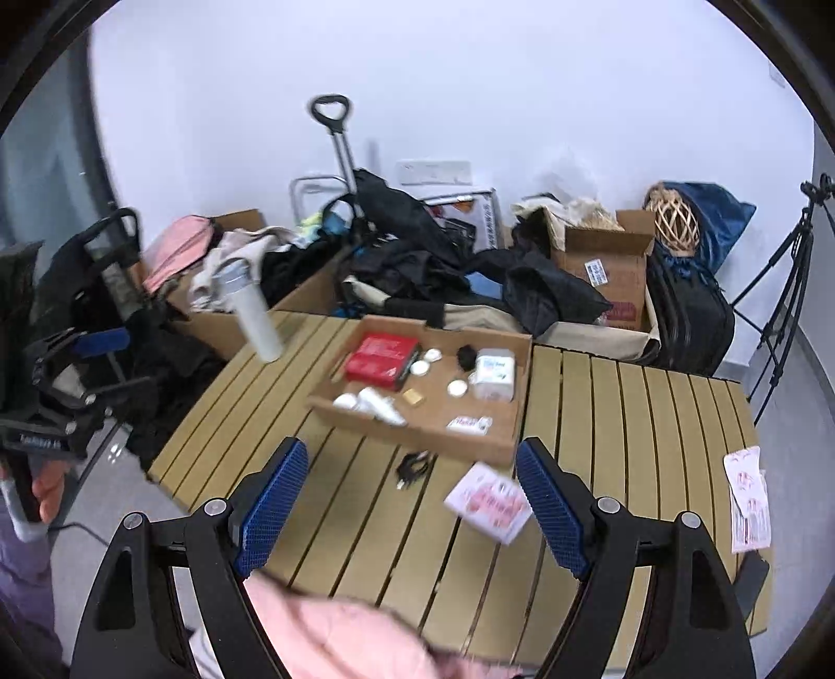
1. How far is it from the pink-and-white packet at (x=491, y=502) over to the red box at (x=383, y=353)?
12.2 inches
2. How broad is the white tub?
2.7 inches
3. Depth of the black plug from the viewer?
16.8 inches
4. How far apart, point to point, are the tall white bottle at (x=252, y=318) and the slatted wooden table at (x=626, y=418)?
27.5 inches
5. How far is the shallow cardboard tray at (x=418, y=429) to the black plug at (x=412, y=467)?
2.4 inches
